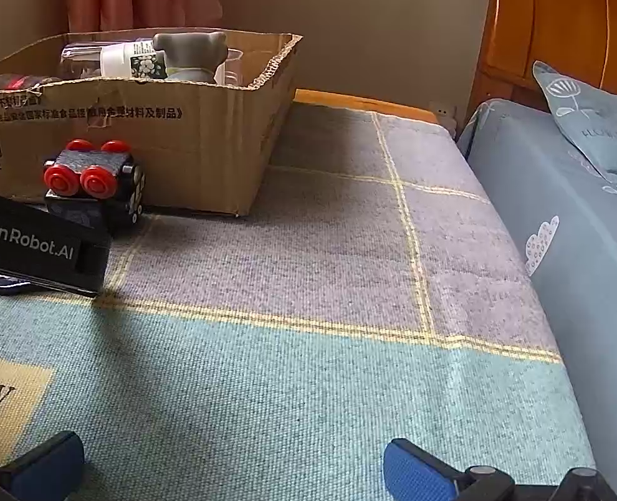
the spot at pixel (55, 67) depth value - 16.1 inches
farther item, the spot at pixel (72, 389) vs the spot at pixel (444, 83) - the spot at pixel (444, 83)
far object the spot at pixel (548, 71) vs the spot at pixel (302, 172) - the spot at pixel (548, 71)
camera range to the spot at pixel (5, 191) - 9.8 inches
camera range to the spot at pixel (237, 253) - 9.2 inches
est. distance the spot at pixel (55, 67) to the spot at pixel (444, 83) - 47.2 inches
